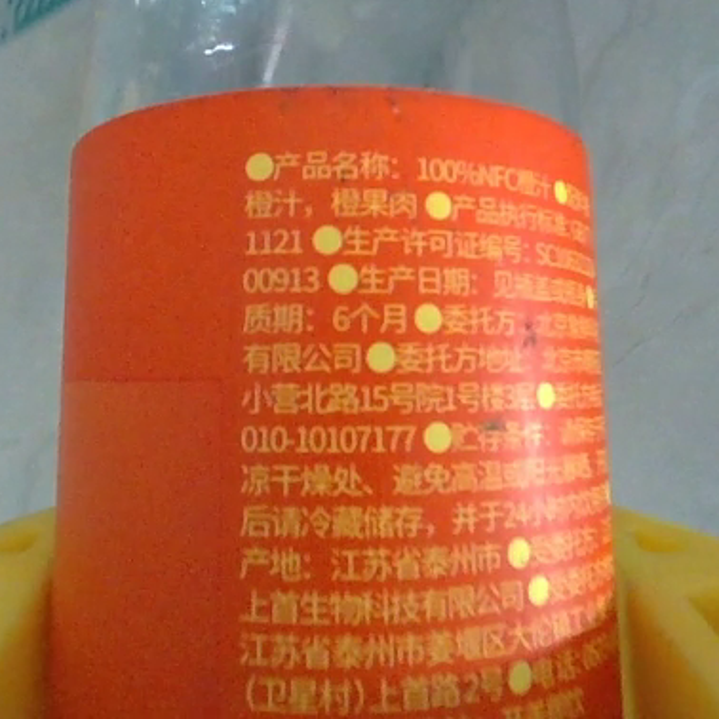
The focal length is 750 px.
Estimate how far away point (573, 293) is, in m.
0.066
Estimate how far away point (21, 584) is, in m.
0.070
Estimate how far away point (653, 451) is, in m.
0.362
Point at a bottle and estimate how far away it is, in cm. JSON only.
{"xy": [331, 505], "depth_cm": 5.3}
